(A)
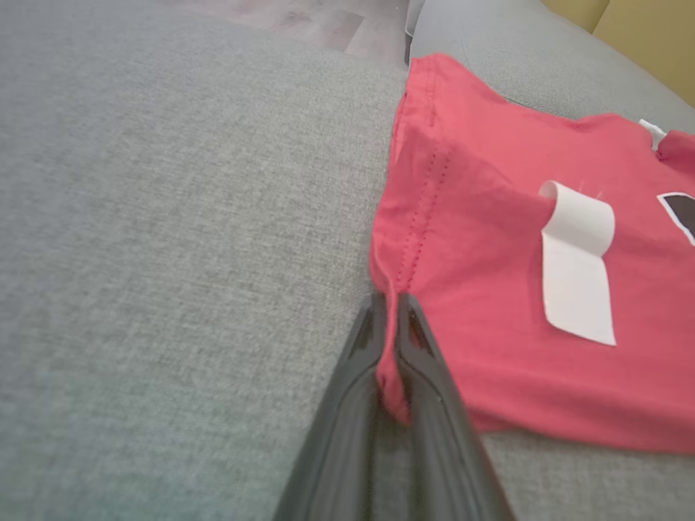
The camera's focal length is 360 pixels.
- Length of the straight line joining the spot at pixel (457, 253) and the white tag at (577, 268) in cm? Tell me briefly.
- Approximately 4.6 centimetres.
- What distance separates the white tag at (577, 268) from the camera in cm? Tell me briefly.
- About 12.0 centimetres.
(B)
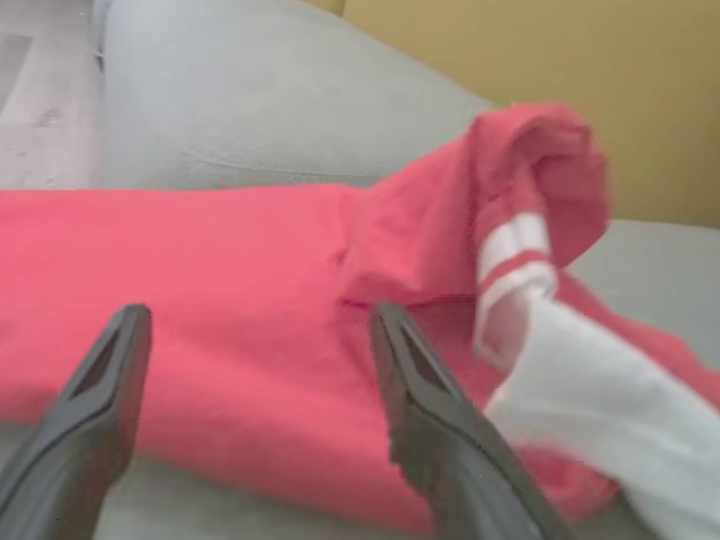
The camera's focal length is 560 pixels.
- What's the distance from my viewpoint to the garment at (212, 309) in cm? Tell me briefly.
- 17.4 centimetres.
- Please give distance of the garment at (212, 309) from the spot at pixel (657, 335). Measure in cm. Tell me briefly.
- The distance is about 16.6 centimetres.
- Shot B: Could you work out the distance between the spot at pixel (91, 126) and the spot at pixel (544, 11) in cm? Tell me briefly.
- I'd say 102.5 centimetres.
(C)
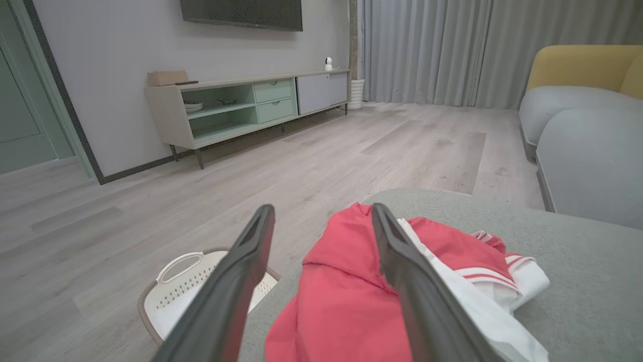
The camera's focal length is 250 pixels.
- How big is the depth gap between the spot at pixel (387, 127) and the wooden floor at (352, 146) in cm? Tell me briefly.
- Approximately 42.5 centimetres.
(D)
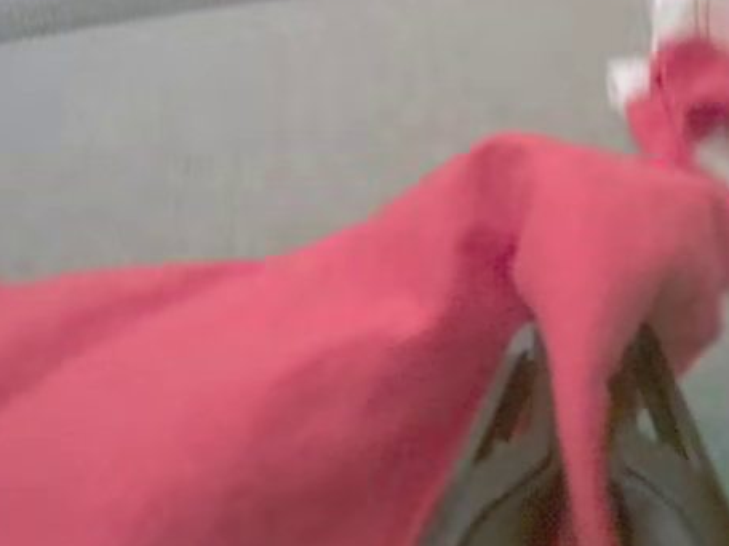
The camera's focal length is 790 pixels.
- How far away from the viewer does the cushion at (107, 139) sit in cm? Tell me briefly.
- It's about 28.2 centimetres away.
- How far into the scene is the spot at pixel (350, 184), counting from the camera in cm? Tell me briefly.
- Looks like 23.6 centimetres.
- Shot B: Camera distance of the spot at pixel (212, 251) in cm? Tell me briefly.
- Its depth is about 21.4 centimetres.
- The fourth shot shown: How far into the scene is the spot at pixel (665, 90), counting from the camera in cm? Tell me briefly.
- That's 21.6 centimetres.
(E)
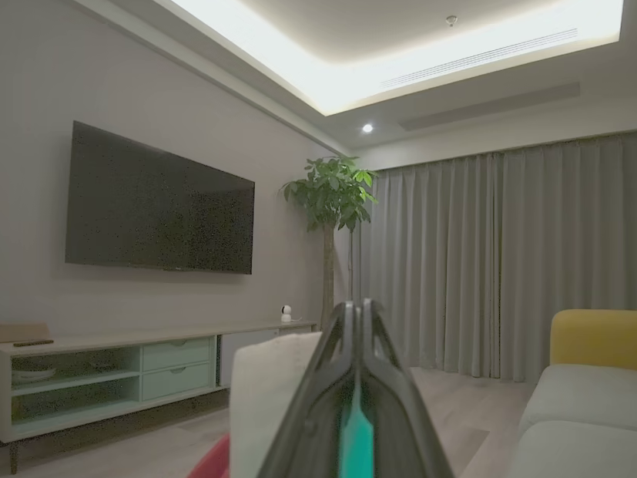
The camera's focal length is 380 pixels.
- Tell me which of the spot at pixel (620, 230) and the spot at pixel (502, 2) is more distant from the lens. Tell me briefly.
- I'd go with the spot at pixel (620, 230).
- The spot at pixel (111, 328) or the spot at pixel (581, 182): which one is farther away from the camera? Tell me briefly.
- The spot at pixel (581, 182) is further.
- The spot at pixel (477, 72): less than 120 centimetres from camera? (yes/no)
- No
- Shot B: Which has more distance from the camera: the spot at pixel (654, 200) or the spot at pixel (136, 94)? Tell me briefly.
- The spot at pixel (654, 200).
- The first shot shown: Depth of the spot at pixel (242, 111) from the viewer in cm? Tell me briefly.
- Approximately 16.1 centimetres.
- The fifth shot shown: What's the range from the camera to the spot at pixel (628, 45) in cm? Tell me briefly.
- Estimated at 229.8 centimetres.
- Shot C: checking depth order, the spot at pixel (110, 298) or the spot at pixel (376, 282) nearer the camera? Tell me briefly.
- I'd say the spot at pixel (376, 282).
